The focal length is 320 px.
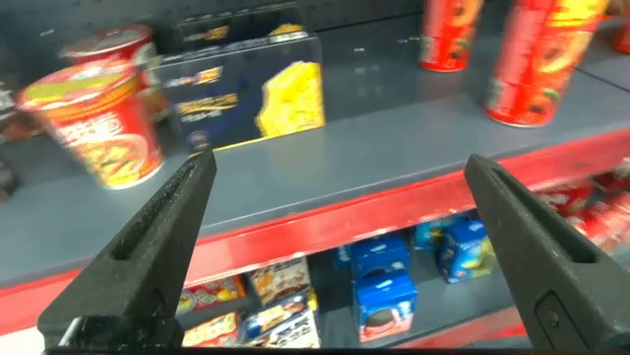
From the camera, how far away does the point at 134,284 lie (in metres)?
0.069

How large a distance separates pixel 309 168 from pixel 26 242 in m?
0.269

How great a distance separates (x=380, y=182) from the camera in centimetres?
30.8

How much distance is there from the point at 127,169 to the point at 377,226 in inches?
9.94

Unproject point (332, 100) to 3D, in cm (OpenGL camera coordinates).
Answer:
(2.4, 11.2, -43.6)

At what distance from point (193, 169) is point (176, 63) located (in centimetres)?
23.5

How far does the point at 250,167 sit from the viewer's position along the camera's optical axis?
1.114ft

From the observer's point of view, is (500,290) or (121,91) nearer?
(121,91)

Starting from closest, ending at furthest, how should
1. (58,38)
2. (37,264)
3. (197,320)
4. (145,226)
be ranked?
(145,226) < (37,264) < (58,38) < (197,320)

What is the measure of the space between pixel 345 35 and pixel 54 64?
401 millimetres

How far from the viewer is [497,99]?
1.180 feet

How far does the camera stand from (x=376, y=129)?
376 mm

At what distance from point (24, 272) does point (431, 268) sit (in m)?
0.660

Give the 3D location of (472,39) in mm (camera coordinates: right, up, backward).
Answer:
(280, 252, -564)

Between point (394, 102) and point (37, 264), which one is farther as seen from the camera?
point (394, 102)

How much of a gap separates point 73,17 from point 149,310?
0.471 m

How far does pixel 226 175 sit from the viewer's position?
33.3 centimetres

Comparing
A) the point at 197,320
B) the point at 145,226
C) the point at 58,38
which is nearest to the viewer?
the point at 145,226

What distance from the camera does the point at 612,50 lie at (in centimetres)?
48.5

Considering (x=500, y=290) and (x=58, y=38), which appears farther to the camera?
(x=500, y=290)

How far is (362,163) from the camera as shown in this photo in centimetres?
33.2

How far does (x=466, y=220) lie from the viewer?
0.634 metres

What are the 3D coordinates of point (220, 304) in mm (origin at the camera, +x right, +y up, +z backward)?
(-189, -242, -644)
